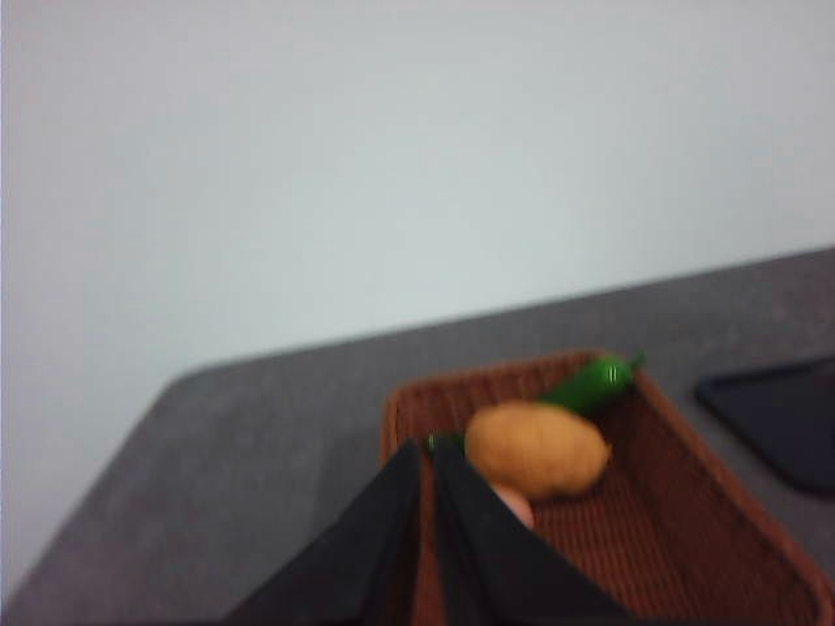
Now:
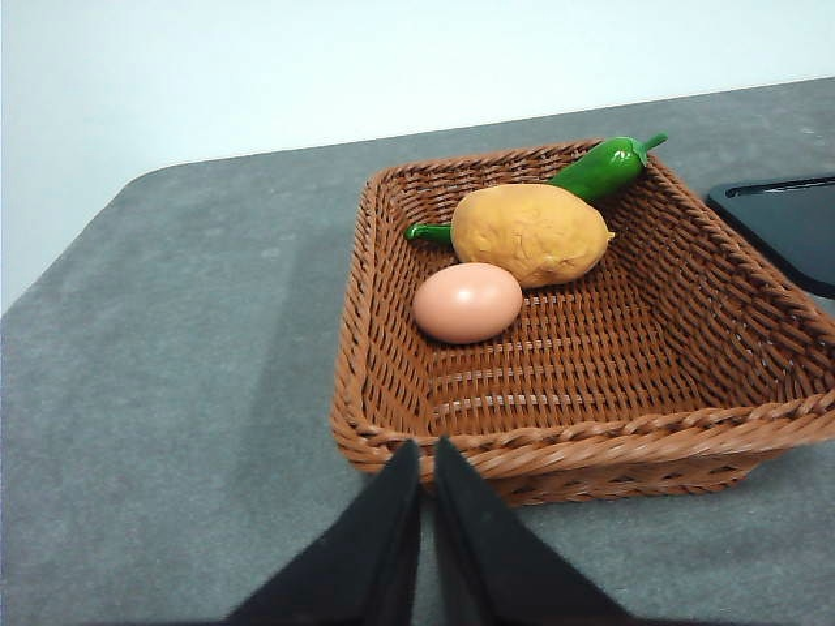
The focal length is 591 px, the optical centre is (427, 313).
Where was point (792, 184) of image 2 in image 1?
[769, 377]
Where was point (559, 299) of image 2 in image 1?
[568, 511]
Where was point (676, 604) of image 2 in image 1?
out of view
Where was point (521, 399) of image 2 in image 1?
out of view
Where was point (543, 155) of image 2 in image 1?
[541, 369]
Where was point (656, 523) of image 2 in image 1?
out of view
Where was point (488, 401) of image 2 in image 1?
out of view
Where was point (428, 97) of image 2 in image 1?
[435, 293]
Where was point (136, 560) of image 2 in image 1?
out of view
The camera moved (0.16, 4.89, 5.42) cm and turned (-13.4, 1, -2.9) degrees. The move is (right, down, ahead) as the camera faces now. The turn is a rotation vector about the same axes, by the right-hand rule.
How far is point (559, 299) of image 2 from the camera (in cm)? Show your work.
In image 1: (568, 511)
Lens distortion: small
Corrected for the turn = (568, 511) rotated by (13.4, -1, 2.9) degrees = (544, 372)
Parallax in y = 372 - 299 = 73 px
Pixels from centre = 372 - 313 = 59 px
Depth = (focal length * move down - pixels from centre * move ahead) / parallax = (591 * 4.89 - 59 * 5.42) / 73 = (2889.99 - 319.78) / 73 = 2570.21 / 73 = 35.2 cm
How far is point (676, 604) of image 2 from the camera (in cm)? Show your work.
In image 1: out of view, so can't triangulate
Depth ≈ 20.8 cm
